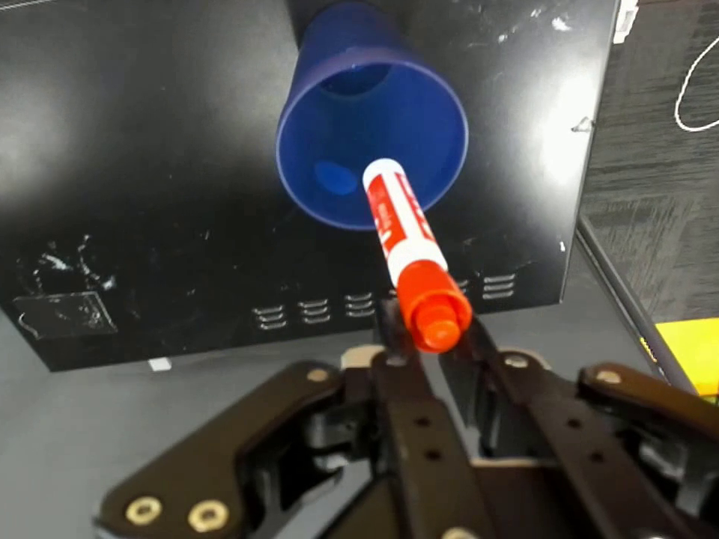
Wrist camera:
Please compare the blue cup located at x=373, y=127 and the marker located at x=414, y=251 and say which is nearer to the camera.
The closer one is the marker.
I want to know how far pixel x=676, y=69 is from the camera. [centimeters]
About 147.7 centimeters from the camera.
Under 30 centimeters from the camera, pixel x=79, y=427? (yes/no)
no
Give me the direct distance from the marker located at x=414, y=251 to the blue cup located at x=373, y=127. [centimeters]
About 16.0 centimeters.
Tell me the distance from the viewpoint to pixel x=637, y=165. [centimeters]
I'd estimate 166.7 centimeters.
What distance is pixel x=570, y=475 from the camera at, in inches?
Somewhere near 3.4 inches.
